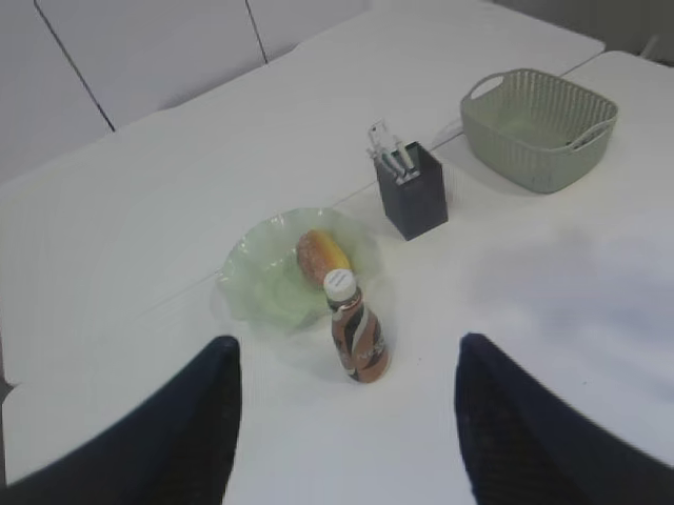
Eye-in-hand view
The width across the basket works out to 8.6 inches.
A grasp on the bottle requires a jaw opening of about 2.1 inches.
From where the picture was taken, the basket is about 33.7 inches away.
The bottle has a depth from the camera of 21.8 inches.
